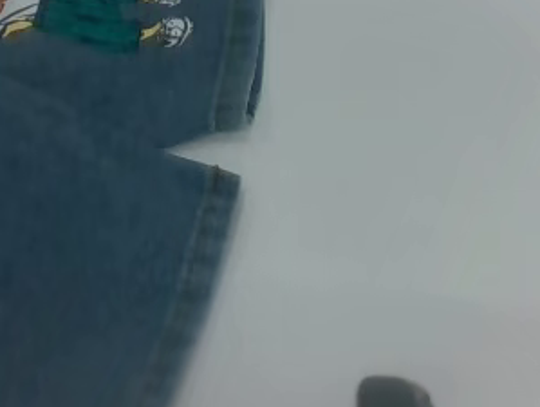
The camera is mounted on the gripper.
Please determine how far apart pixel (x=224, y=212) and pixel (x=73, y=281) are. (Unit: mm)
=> 82 millimetres.
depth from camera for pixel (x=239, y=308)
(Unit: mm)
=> 502 millimetres.
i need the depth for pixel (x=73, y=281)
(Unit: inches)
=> 19.4 inches.
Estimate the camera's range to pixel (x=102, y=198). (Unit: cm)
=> 52.4 centimetres.
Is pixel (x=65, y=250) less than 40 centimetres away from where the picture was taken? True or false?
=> False.
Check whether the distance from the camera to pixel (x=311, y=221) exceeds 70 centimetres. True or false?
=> False.
